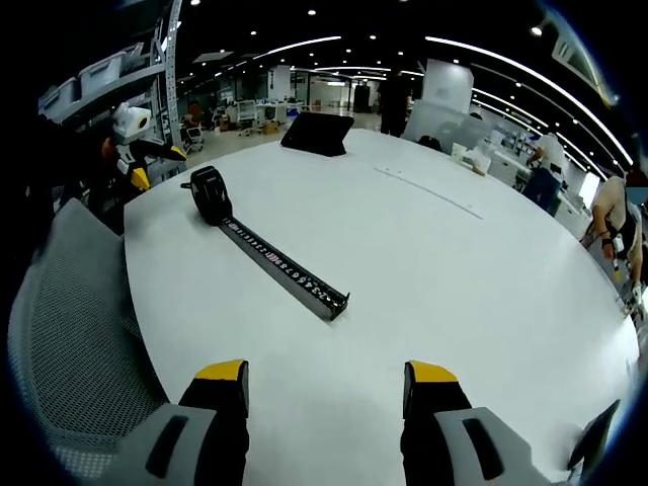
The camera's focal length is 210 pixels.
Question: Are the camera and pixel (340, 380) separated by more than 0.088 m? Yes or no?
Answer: yes

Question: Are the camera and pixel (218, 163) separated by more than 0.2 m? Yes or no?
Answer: yes

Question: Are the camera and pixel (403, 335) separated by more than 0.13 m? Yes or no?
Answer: yes

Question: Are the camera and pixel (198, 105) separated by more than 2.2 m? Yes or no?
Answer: yes

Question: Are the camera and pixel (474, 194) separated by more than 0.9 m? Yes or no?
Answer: no

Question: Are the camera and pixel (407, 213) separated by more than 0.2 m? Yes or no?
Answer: yes

